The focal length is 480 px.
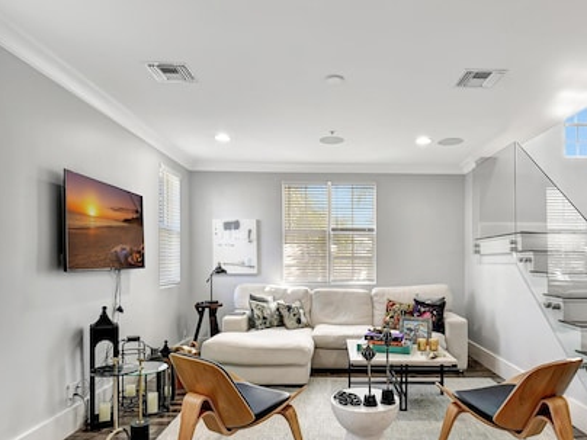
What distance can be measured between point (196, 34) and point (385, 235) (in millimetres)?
4248

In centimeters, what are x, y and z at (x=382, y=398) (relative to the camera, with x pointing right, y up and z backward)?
(51, -102, -261)

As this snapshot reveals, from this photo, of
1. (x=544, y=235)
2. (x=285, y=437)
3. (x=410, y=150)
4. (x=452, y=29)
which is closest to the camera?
(x=452, y=29)

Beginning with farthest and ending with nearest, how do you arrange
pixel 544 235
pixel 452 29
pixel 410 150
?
pixel 410 150 > pixel 544 235 > pixel 452 29

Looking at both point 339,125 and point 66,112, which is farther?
point 339,125

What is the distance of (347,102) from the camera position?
3959mm

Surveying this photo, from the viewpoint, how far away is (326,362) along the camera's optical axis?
523 centimetres

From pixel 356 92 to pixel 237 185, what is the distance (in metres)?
3.15

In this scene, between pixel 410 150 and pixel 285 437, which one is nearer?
pixel 285 437

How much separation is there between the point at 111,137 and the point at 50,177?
0.99 meters

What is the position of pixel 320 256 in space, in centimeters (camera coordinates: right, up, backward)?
(38, -50, -649)

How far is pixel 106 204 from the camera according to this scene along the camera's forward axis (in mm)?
3901

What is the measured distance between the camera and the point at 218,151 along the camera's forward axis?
588 cm

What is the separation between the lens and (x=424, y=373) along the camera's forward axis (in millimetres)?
4408

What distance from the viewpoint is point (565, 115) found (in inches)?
163

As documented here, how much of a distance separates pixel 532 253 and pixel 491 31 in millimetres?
2243

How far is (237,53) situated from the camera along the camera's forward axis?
308cm

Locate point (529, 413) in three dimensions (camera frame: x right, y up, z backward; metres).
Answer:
(1.30, -1.07, -2.47)

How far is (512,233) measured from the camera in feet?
15.4

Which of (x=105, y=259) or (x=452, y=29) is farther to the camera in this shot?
(x=105, y=259)

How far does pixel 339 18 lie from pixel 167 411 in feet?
10.7

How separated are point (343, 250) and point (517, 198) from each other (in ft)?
8.38

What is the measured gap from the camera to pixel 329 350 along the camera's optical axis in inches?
205
